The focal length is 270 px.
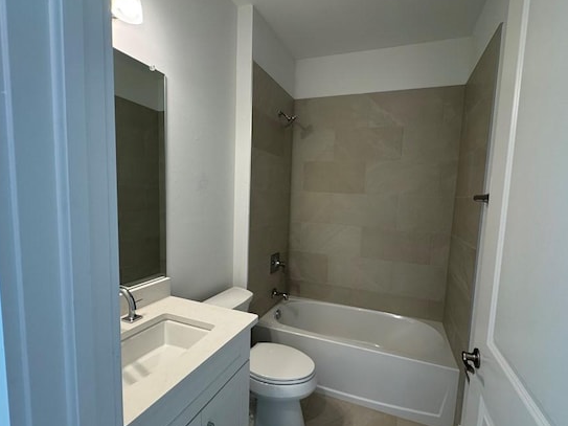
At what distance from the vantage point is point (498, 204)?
0.80 metres

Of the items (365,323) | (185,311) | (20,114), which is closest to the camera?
(20,114)

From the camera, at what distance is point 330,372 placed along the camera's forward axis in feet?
6.25

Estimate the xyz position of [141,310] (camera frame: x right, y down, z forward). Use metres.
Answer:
(-0.66, 0.46, 1.31)

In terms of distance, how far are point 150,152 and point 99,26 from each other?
109 cm

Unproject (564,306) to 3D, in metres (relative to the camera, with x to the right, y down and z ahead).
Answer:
(0.53, 0.18, 0.48)

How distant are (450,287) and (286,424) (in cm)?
150

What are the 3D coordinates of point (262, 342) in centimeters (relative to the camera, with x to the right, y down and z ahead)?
(-16, 96, 201)

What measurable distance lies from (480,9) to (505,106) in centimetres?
145

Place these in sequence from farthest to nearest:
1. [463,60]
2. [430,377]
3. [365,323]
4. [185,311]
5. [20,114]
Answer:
[365,323] > [463,60] > [430,377] > [185,311] > [20,114]

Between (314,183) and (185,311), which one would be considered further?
(314,183)

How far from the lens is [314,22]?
6.51 feet

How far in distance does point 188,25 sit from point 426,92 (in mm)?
1759

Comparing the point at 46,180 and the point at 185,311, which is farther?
the point at 185,311

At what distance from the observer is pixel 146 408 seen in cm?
73

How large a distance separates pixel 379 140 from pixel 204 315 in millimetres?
1940

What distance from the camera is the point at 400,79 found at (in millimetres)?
2232

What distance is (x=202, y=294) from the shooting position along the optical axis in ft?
5.69

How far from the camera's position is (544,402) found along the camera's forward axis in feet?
1.67

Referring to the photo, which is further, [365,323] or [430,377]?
[365,323]

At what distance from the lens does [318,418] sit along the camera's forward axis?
1.73 meters

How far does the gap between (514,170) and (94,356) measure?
1002 millimetres

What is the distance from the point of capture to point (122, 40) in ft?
3.96
